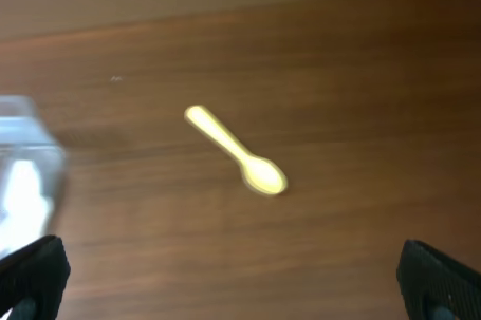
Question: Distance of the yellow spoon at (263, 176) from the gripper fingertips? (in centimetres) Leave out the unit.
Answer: 31.0

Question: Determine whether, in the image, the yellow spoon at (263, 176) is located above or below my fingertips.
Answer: above

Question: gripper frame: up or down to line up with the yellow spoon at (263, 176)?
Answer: down

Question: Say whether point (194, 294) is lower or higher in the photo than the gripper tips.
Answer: lower

